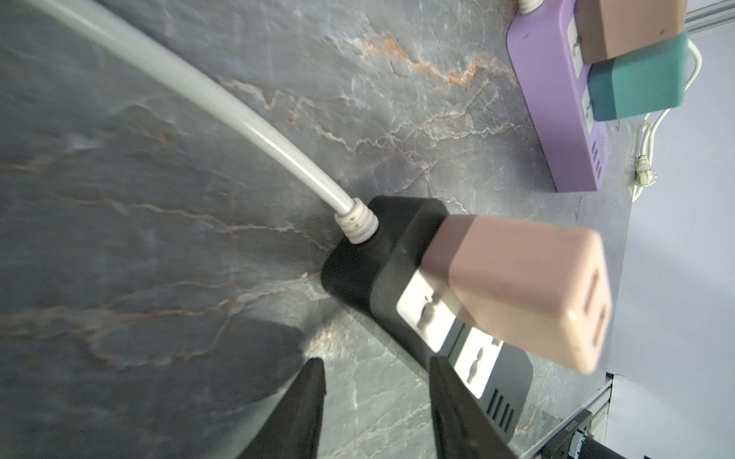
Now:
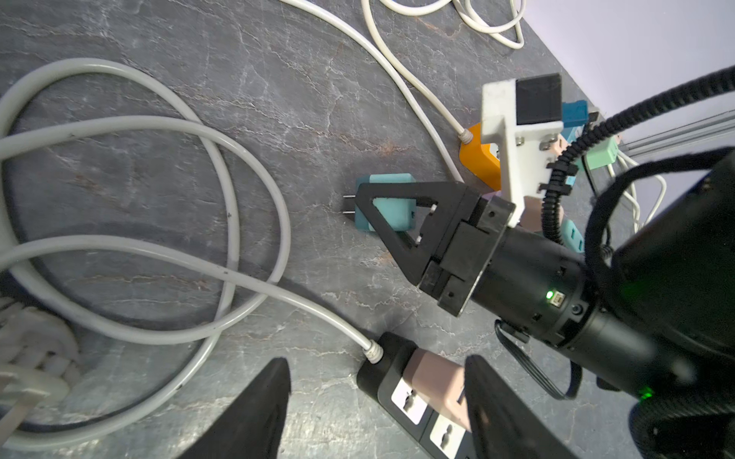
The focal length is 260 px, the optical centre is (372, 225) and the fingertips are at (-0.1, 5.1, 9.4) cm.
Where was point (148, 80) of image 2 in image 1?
out of view
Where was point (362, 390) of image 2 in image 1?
[334, 300]
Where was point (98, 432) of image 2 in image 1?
out of view
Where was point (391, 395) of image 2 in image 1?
[396, 302]
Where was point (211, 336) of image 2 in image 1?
out of view
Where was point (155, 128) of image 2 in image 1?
out of view
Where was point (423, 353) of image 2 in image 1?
[471, 217]
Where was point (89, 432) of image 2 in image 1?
out of view
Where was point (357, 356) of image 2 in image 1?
[319, 238]
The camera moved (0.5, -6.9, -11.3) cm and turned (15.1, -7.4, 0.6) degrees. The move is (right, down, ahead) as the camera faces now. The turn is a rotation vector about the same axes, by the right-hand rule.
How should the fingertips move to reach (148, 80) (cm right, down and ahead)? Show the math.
Match in image 1: out of view, so can't triangulate
Depth ≈ 16.2 cm
Right of the camera ≈ -14.1 cm
Down from the camera ≈ -8.4 cm
Offset = (right, down, depth) - fingertips = (-14.1, -8.4, 16.2) - (-0.1, 5.1, 9.4) = (-14.0, -13.5, 6.8) cm
Is that point where the fingertips would close? no
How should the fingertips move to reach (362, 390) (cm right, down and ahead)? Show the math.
Match in image 1: (334, 300)
Lens distortion: small
With the camera's turn undone = (334, 300) rotated by (-15.1, 7.4, -0.6) degrees = (367, 381)
Parallax in y = 381 - 390 = -9 px, too small to triangulate
Depth ≈ 20.7 cm
Right of the camera ≈ -0.8 cm
Down from the camera ≈ 12.4 cm
Offset = (right, down, depth) - fingertips = (-0.8, 12.4, 20.7) - (-0.1, 5.1, 9.4) = (-0.7, 7.3, 11.3) cm
Is that point where the fingertips would close? no
